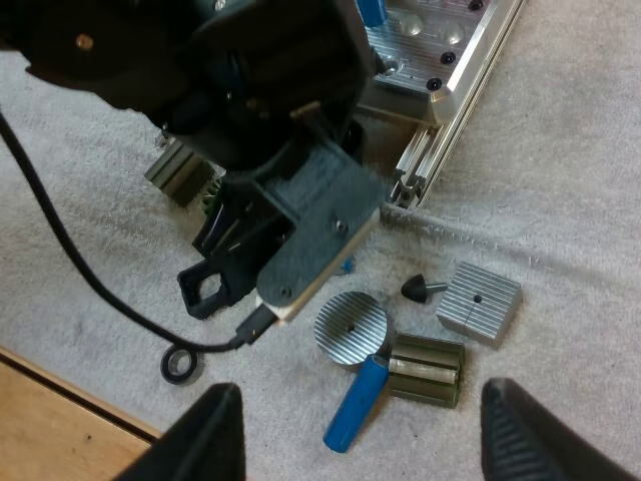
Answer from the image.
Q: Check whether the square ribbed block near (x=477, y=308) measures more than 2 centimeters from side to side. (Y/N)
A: Y
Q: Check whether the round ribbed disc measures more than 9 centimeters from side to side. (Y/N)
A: N
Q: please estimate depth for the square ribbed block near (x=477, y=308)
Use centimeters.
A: 37.3
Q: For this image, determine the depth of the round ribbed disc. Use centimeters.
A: 39.1
